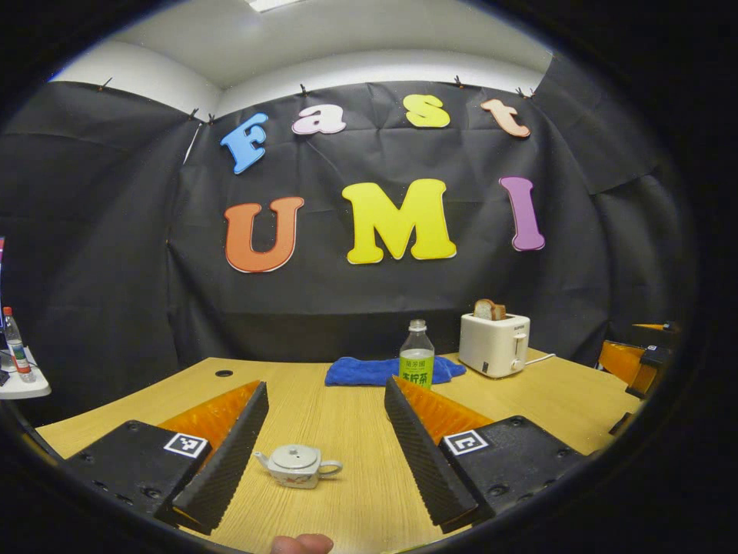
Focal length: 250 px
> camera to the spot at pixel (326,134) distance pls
0.799 m
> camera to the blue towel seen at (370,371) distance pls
0.593 m
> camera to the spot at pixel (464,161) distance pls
0.745 m
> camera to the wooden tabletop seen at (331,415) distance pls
0.394 m
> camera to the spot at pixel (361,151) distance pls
0.782 m
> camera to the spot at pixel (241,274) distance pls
0.742 m
